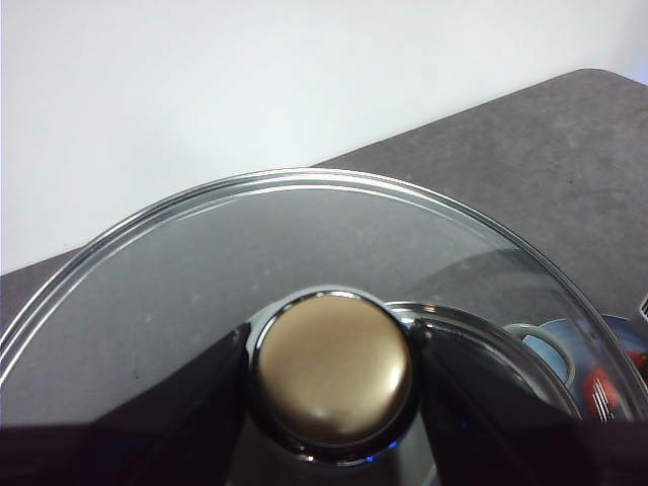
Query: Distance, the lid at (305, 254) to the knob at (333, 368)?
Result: It comes to 9.3 cm.
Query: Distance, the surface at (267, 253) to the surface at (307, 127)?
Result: It comes to 62.5 cm.
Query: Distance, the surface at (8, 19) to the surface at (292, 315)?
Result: It comes to 61.4 cm.
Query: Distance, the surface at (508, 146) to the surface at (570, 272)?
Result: It comes to 32.4 cm.
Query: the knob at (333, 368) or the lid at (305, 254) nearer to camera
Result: The knob is closer.
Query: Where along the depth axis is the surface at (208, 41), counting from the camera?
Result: Estimated at 63.8 cm.
